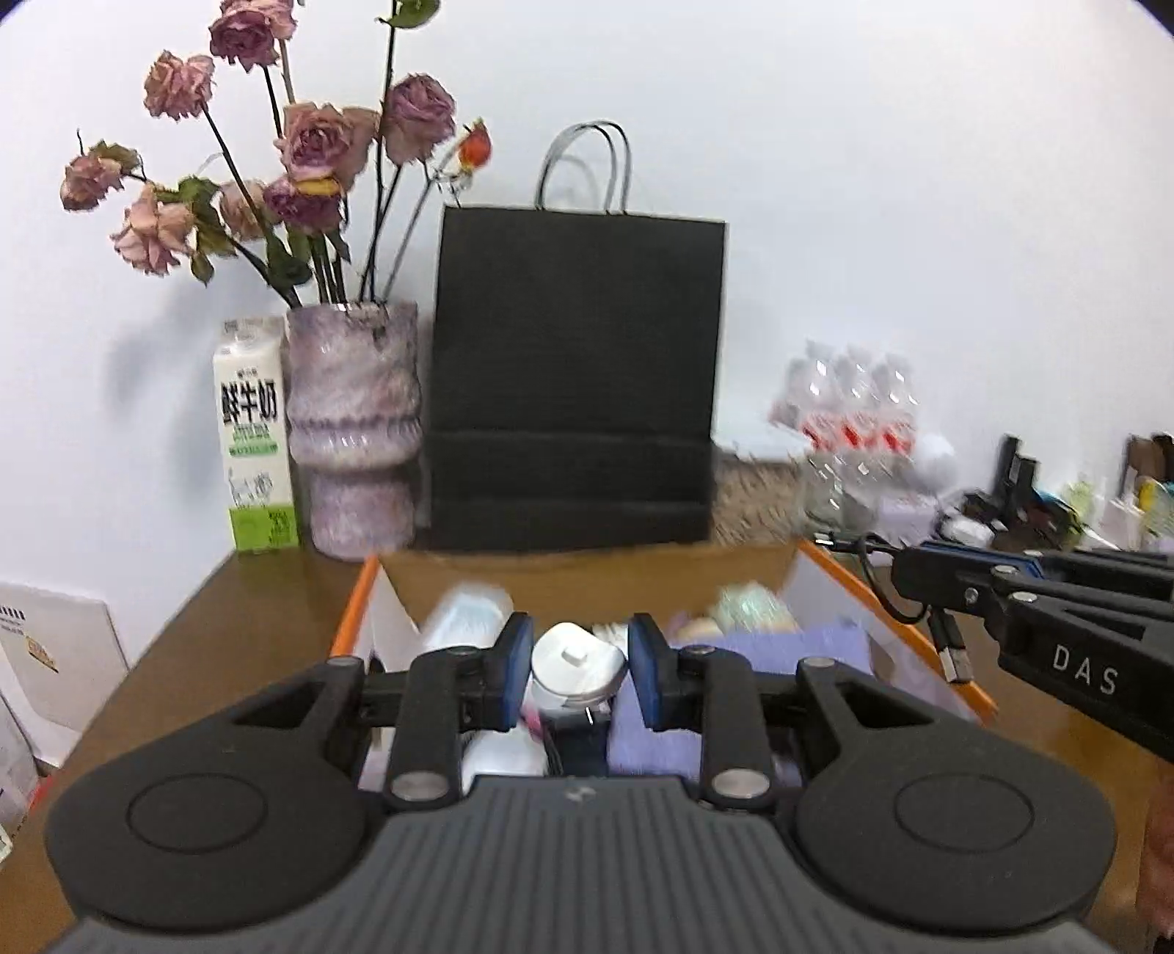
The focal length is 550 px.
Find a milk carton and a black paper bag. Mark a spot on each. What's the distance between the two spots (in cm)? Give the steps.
Milk carton: at (254, 434), depth ≈ 46.0 cm
Black paper bag: at (577, 375), depth ≈ 46.9 cm
Difference across the image ≈ 31.6 cm
Depth difference = 46.9 − 46.0 = 0.9 cm
Distance = √(difference across the image² + depth difference²) = √(31.6² + 0.9²) = 31.6 cm
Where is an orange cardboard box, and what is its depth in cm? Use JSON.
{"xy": [353, 617], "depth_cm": 28.0}
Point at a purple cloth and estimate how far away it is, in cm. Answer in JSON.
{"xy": [778, 646], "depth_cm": 28.2}
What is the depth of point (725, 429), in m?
0.55
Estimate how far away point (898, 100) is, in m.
0.49
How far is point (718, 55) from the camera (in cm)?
46.5
